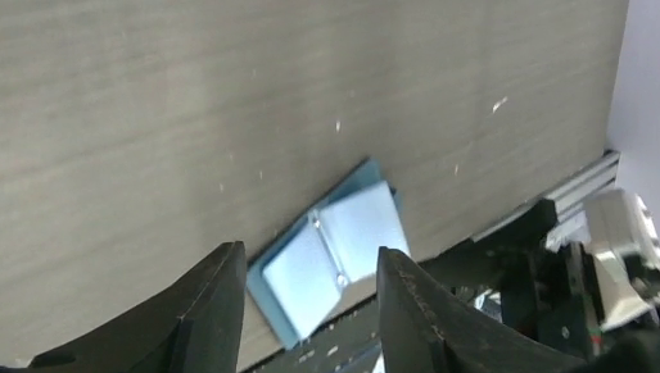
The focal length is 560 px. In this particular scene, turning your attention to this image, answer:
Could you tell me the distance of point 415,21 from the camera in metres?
0.484

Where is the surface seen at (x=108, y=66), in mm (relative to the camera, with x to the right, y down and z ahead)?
(-132, -72, 325)

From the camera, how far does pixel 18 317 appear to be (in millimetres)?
337

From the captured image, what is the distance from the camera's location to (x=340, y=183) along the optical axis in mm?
482

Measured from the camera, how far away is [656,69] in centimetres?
77.5

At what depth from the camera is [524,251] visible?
1.313ft

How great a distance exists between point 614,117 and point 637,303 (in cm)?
60.3

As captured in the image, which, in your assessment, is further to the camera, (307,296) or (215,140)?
(307,296)

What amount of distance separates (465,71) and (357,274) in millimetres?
227

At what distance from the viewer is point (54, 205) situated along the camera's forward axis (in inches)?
12.98

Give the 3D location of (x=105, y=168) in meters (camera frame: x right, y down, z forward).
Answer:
(-0.140, -0.011, 0.344)

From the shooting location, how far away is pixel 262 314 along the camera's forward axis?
47.4cm

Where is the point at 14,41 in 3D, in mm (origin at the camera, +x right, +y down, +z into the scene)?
(-168, -77, 290)

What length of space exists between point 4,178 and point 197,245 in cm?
14.0

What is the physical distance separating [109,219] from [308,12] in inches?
8.01

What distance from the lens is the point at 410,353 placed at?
0.098 metres

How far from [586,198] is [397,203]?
0.438 m

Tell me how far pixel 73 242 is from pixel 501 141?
0.469m

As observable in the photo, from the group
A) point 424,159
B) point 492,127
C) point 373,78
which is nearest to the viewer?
point 373,78

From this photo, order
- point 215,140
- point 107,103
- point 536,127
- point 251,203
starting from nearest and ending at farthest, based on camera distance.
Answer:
1. point 107,103
2. point 215,140
3. point 251,203
4. point 536,127

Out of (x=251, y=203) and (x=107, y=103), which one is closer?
(x=107, y=103)

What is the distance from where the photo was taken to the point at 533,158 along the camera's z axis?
27.47 inches

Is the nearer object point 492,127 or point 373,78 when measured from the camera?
point 373,78
